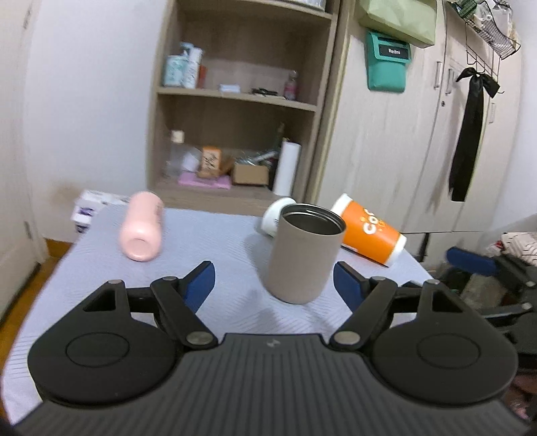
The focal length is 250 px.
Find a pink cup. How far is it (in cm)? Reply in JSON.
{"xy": [143, 226], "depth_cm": 28.1}
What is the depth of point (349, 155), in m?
0.695
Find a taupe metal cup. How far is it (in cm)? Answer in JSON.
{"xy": [303, 253], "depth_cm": 25.0}
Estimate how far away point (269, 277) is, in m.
0.292
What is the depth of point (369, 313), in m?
0.071
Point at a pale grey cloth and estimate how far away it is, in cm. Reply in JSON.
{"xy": [208, 241], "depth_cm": 37.1}
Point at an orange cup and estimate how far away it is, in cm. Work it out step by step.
Location: (369, 231)
Edge pixels: (351, 250), (376, 216)
Span in the image = sqrt((376 - 351)^2 + (250 - 216)^2) = 42 px
Real span ≈ 7.0 cm
Depth = focal length * real span / span in the image = 250 * 7.0 / 42 = 41.7 cm
